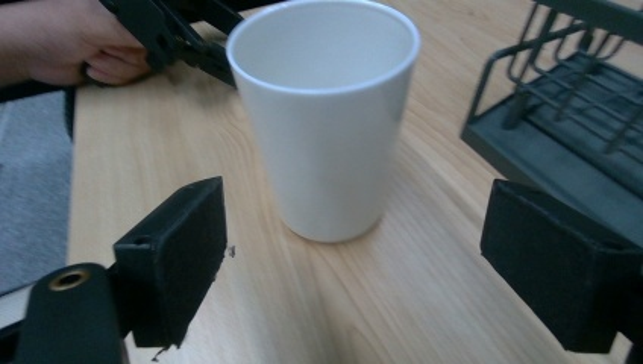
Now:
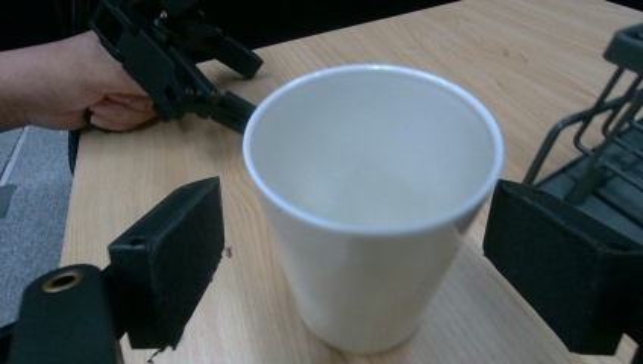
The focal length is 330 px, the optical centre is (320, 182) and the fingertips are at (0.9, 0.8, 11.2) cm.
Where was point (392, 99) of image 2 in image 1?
[342, 25]
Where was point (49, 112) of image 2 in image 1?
[48, 65]
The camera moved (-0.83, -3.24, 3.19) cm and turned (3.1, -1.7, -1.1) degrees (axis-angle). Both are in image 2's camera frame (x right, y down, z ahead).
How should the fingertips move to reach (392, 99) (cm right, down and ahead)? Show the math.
In image 1: (342, 25)
Lens distortion: small
With the camera's turn undone = (342, 25) rotated by (-3.1, 1.7, 1.1) degrees = (354, 47)
Parallax in y = 47 − 99 = -52 px
Pixels from centre = 47 − 182 = -135 px
Depth = (focal length × move down − pixels from centre × move ahead) / parallax = (330 × (-3.24) − (-135) × 3.19) / (-52) = (-1069.2 − (-430.65)) / (-52) = -638.55 / (-52) = 12.3 cm
Right of the camera = (x − centre x) × depth / focal length = (392 − 320) × 12.3 / 330 = 2.7 cm
Down from the camera = (y − centre y) × depth / focal length = (99 − 182) × 12.3 / 330 = -3.1 cm
Offset = (right, down, depth) − fingertips = (2.7, -3.1, 12.3) − (0.9, 0.8, 11.2) = (1.8, -3.9, 1.1) cm
Would closing now pinch that exact spot? no
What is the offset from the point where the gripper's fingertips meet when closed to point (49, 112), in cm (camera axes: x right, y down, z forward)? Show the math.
In image 1: (48, 65)
Lens distortion: small
With the camera's turn undone = (48, 65) rotated by (-3.1, 1.7, 1.1) degrees = (71, 82)
Parallax in y = 82 − 112 = -30 px
Pixels from centre = 82 − 182 = -100 px
Depth = (focal length × move down − pixels from centre × move ahead) / parallax = (330 × (-3.24) − (-100) × 3.19) / (-30) = (-1069.2 − (-319)) / (-30) = -750.2 / (-30) = 25.0 cm
Right of the camera ≈ -20.7 cm
Down from the camera ≈ -5.4 cm
Offset = (right, down, depth) − fingertips = (-20.7, -5.4, 25.0) − (0.9, 0.8, 11.2) = (-21.6, -6.2, 13.8) cm
Would closing now pinch that exact spot? no
